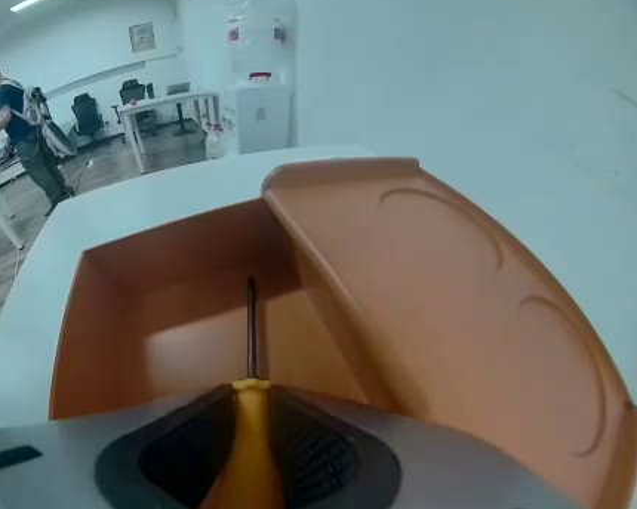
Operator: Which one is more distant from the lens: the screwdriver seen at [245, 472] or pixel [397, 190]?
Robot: pixel [397, 190]
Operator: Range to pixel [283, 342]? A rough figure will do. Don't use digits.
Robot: thirteen centimetres
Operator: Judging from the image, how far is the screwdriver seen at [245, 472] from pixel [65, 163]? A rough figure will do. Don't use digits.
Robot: five hundred twenty-seven centimetres
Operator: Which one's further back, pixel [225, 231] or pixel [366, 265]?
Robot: pixel [225, 231]
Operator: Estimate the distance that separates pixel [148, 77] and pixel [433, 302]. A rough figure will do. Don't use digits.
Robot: five hundred forty-nine centimetres
